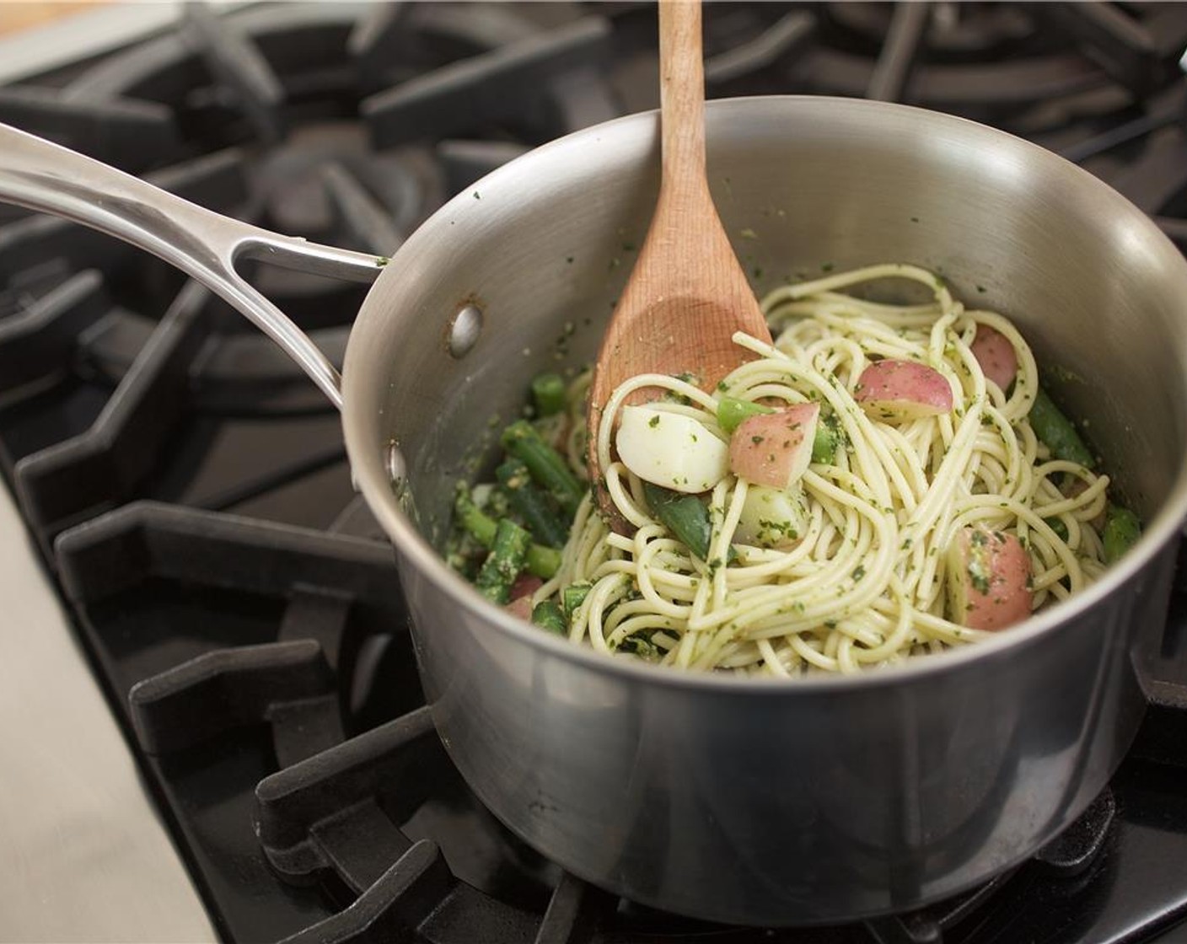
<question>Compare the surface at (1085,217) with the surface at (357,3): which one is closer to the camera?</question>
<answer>surface at (1085,217)</answer>
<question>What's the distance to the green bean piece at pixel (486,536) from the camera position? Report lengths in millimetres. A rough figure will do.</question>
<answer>475</answer>
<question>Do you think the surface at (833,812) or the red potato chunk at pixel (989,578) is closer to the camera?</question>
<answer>surface at (833,812)</answer>
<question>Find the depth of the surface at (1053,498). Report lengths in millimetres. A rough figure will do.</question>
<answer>467</answer>
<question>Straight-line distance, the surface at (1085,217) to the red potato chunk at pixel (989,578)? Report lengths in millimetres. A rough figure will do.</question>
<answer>84</answer>
